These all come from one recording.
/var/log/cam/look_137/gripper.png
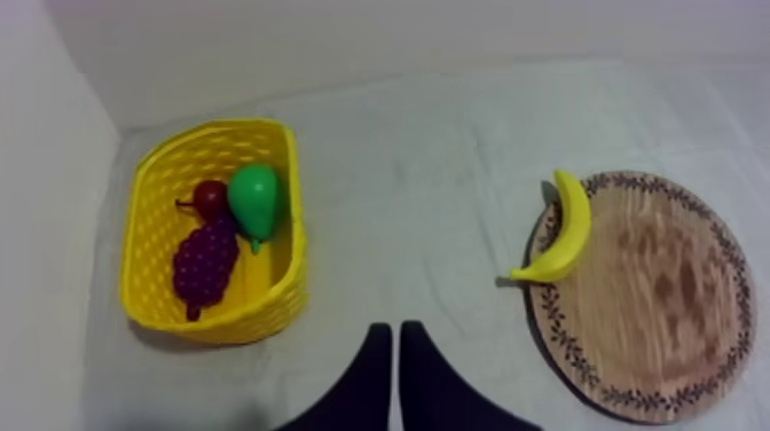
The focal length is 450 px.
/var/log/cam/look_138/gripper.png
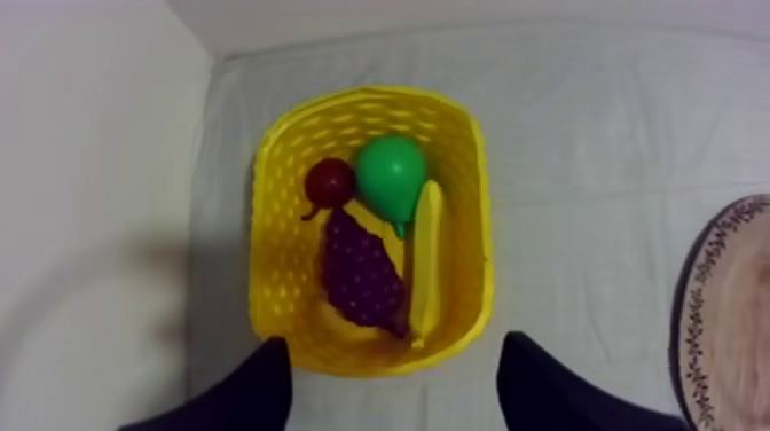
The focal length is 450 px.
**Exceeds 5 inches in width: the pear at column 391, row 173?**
No

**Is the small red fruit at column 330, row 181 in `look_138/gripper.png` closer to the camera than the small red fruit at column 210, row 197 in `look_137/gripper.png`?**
Yes

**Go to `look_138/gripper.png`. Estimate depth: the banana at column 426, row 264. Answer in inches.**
~14.9 inches

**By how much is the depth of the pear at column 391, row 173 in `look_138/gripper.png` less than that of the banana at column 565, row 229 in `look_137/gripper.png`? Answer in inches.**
2.6 inches

